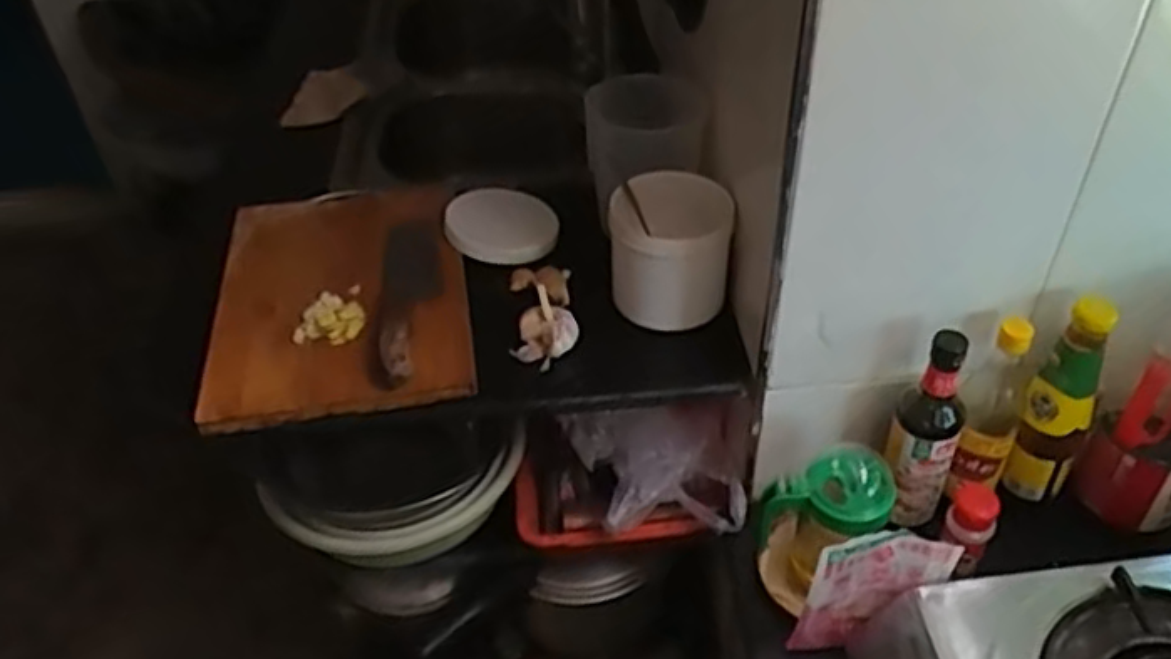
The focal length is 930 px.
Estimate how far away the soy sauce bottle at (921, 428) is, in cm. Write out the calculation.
Edge pixels: (954, 329), (896, 526)
Actual size ≈ 19.2 cm
Size in the image = √((954 - 896)² + (526 - 329)²) = 205 px
Distance from the camera = focal length × actual size / size in the image = 930 × 19.2 / 205 = 87.1 cm
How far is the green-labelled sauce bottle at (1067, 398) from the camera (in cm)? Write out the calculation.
Edge pixels: (1089, 295), (1034, 502)
Actual size ≈ 20.0 cm
Size in the image = √((1089 - 1034)² + (502 - 295)²) = 214 px
Distance from the camera = focal length × actual size / size in the image = 930 × 20.0 / 214 = 86.9 cm
